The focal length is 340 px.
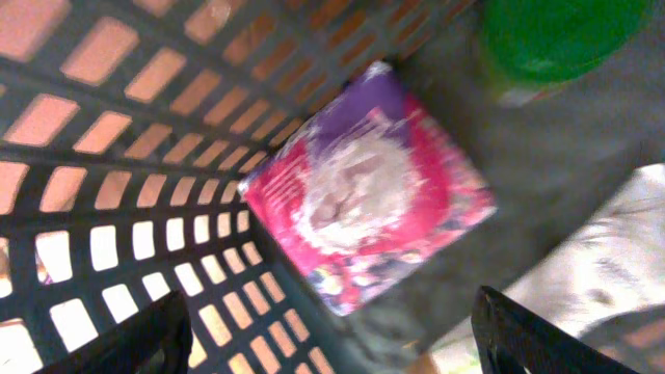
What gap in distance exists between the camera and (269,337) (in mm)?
240

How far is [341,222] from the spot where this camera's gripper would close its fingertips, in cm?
12.4

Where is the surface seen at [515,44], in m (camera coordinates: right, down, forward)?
(0.094, -0.075, 0.174)

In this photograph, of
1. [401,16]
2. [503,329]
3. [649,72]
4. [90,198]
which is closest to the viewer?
[503,329]

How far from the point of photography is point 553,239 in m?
0.237

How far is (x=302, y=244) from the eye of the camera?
0.231m

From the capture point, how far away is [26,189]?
138 millimetres

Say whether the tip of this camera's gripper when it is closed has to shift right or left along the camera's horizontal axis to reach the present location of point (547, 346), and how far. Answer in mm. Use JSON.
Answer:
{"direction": "right", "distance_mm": 42}

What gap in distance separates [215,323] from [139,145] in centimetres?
11.8

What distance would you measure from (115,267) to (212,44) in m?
0.126

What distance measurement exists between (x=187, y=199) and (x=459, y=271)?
203mm

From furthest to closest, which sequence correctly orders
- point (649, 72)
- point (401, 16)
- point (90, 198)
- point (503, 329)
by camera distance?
point (649, 72) > point (401, 16) > point (90, 198) > point (503, 329)

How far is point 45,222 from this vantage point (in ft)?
0.504

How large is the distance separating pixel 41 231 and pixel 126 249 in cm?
4.0

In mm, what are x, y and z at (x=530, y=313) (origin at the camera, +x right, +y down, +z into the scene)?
(44, 28, 75)

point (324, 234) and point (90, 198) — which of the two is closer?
point (90, 198)

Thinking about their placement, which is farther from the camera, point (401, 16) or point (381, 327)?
point (381, 327)

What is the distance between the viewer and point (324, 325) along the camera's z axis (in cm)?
28.5

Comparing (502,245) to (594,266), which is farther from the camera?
(502,245)

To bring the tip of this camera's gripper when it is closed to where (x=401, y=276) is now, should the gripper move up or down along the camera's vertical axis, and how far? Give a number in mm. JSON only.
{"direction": "down", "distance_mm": 24}

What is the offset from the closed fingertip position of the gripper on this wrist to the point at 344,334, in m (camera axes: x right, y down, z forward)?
(0.010, 0.090, 0.189)

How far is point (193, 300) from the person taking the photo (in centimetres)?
20.8

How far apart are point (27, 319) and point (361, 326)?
21.4cm

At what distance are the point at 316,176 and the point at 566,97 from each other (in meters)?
0.184

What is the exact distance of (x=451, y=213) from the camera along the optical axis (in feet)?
0.675

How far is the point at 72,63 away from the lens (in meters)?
0.113

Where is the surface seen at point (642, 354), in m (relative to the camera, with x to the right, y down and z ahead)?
(0.175, 0.095, 0.190)
